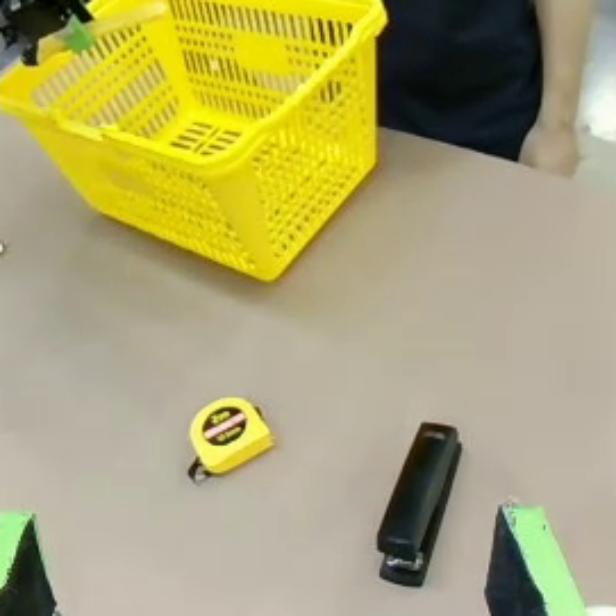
Give your best guess for how wide the tape measure at (228, 435) is. No need to be exact. Use a full sentence.
Answer:
Side to side, the width of the tape measure at (228, 435) is about 6 cm.
